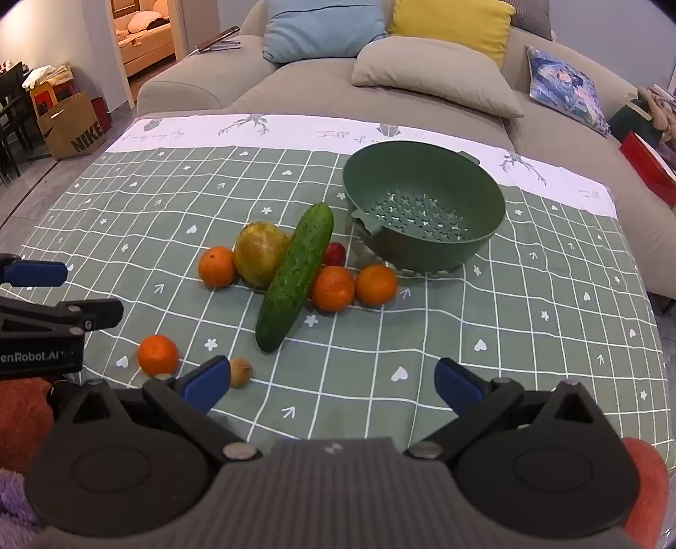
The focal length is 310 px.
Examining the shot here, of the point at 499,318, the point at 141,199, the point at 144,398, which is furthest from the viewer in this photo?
the point at 141,199

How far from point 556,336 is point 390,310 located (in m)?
0.21

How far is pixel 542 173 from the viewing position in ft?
1.73

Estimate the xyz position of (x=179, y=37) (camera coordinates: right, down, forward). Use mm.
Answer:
(-1399, -2244, 1955)

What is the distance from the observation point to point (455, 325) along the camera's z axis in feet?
1.05

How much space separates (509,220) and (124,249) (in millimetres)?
571

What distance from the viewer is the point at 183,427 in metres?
0.06

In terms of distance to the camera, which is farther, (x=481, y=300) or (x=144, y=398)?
(x=481, y=300)

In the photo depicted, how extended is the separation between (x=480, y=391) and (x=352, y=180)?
1.067 ft

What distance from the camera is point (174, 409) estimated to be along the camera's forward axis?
6.8 centimetres

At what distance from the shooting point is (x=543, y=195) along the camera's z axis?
1.580 feet

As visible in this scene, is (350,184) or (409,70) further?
(409,70)

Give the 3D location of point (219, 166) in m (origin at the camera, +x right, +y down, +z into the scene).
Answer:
(-0.194, -0.202, 0.491)

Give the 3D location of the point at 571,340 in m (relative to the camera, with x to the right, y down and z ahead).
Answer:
(0.298, 0.070, 0.309)

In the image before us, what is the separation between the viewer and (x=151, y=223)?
1.334ft

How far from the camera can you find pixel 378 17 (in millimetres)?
814

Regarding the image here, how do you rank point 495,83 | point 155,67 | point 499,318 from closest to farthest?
point 499,318
point 495,83
point 155,67

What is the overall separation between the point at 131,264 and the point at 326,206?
0.900 ft

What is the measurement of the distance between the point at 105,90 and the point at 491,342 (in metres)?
2.56

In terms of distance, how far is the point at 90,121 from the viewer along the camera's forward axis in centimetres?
130.1

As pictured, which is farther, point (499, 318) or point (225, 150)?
point (225, 150)

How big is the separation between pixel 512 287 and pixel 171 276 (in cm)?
42.5

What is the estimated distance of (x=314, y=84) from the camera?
0.72m
